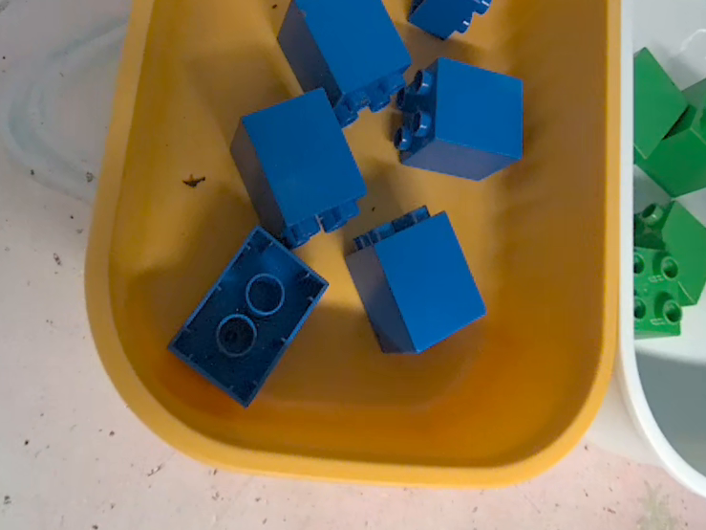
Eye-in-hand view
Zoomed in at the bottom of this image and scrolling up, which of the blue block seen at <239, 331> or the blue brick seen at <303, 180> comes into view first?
The blue block
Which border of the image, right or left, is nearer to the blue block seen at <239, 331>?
Left
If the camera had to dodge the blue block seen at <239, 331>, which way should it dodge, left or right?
Right
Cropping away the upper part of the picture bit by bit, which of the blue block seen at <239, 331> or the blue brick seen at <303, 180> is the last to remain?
The blue block
